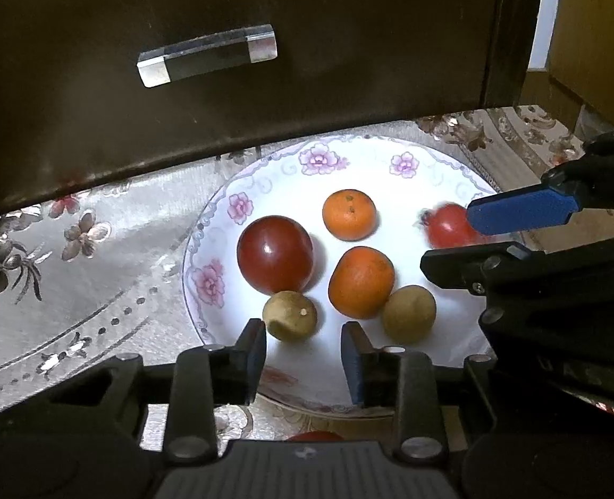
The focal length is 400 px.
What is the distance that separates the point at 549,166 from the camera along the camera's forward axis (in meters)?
0.27

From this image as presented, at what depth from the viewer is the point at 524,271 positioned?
0.336ft

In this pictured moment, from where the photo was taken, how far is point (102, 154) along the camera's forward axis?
0.889ft

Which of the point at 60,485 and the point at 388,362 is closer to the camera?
the point at 60,485

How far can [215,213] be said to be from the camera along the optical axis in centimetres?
22.8

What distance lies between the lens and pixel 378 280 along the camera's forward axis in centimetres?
18.5

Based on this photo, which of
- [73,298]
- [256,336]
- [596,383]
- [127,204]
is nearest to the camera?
[596,383]

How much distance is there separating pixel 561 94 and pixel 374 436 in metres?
0.89

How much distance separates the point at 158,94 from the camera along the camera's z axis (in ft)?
0.82

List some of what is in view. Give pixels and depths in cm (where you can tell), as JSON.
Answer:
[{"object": "clear handle", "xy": [205, 55]}, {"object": "small red tomato", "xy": [445, 226], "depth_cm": 19.3}, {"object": "white flowered plate", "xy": [216, 241], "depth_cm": 22.2}, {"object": "big dark red tomato", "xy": [275, 254], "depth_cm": 19.3}]

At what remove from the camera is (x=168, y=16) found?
0.686 ft

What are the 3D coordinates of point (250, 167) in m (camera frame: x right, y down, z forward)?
(-0.036, -0.052, 0.246)

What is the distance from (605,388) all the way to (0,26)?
337 mm

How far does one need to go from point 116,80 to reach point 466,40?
0.871 feet

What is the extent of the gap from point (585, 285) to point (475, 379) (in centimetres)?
3.9

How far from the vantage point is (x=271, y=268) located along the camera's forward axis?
19.4 centimetres

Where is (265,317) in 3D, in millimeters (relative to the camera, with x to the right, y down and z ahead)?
(-20, 33, 189)

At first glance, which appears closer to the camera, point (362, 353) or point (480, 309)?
point (362, 353)
